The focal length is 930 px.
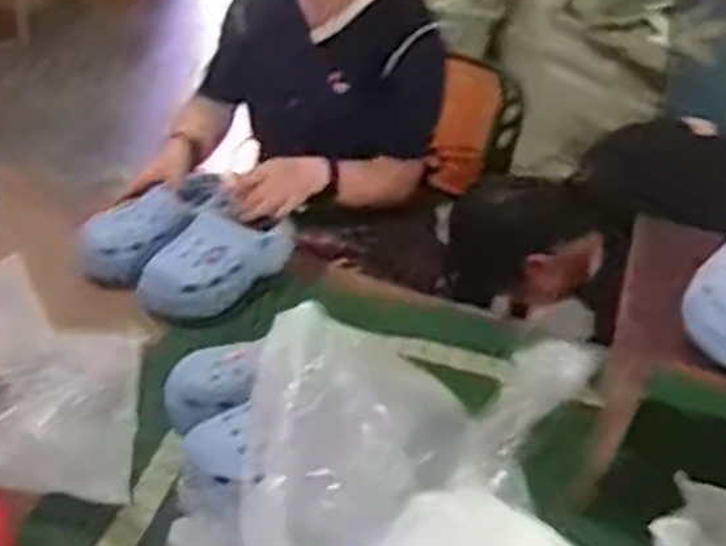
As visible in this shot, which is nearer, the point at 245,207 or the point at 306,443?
the point at 306,443

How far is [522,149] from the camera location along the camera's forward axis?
8.716 ft

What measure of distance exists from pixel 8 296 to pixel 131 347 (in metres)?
0.312

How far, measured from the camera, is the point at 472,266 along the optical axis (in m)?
1.611

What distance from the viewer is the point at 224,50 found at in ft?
5.417

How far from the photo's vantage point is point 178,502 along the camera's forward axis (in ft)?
3.494

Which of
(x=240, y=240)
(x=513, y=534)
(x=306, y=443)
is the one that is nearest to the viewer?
(x=513, y=534)

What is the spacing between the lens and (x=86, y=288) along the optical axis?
1.423 meters

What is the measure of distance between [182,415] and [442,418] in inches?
13.05

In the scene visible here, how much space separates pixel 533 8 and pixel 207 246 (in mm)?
1659

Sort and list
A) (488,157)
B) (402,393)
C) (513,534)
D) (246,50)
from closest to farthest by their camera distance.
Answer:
(513,534), (402,393), (246,50), (488,157)

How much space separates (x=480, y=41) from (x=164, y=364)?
1.823m

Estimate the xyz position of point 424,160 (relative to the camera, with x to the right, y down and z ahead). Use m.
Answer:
(0.106, -0.198, 1.656)

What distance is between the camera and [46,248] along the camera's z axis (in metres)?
1.421

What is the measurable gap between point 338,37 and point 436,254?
42.1cm

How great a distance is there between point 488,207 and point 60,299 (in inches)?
28.00

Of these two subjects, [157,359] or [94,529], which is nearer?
[94,529]

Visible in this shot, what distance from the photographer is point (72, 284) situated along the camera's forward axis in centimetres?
141.7

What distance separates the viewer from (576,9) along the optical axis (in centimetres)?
262.2

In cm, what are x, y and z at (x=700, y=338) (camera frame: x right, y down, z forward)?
(33.2, 6.5, 93.7)

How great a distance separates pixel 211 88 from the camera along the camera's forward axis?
168.2cm

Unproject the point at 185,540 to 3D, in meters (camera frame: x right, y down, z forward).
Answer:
(-0.201, 0.300, 1.023)

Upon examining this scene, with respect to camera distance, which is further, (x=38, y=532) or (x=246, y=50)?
(x=246, y=50)
